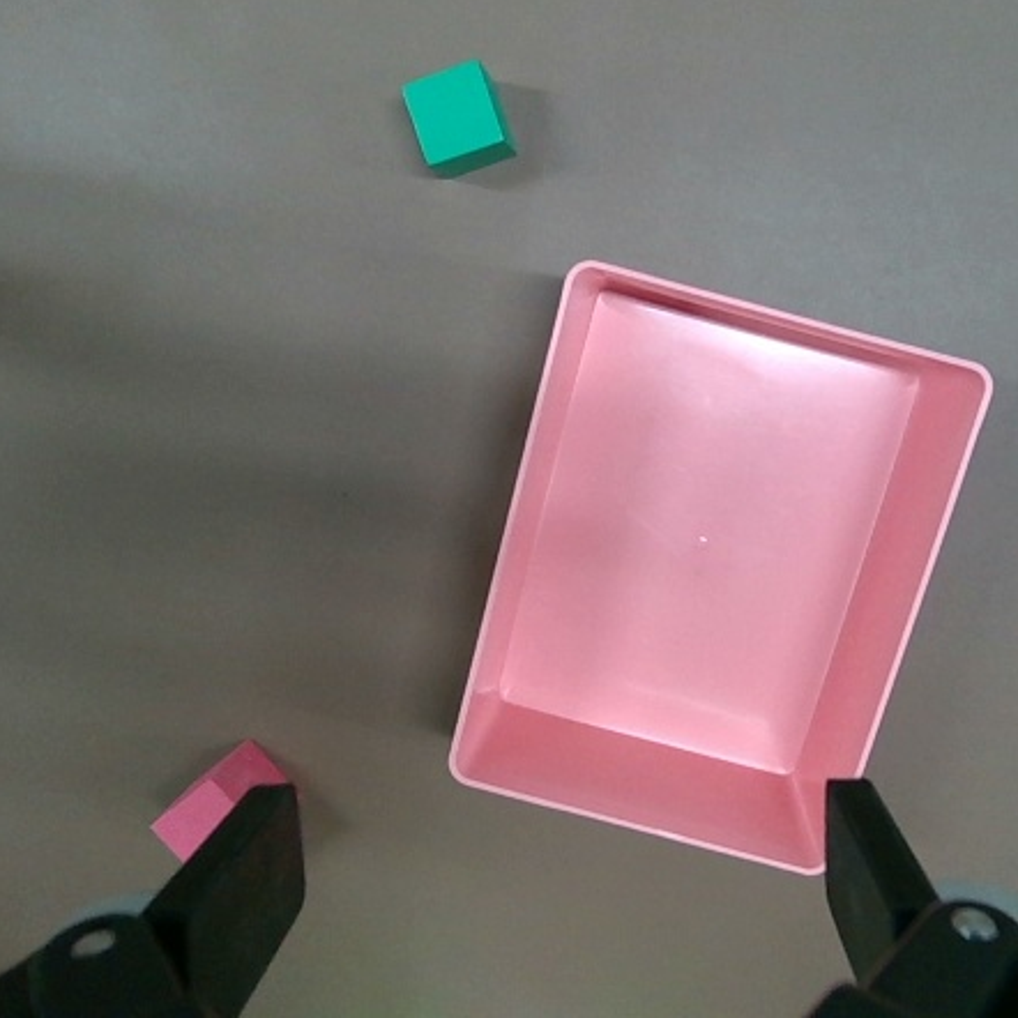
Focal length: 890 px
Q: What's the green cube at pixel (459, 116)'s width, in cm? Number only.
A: 5.3
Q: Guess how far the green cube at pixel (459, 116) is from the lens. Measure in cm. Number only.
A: 52.3
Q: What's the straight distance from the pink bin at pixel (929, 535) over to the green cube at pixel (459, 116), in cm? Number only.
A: 36.8
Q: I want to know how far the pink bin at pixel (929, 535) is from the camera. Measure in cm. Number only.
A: 51.3
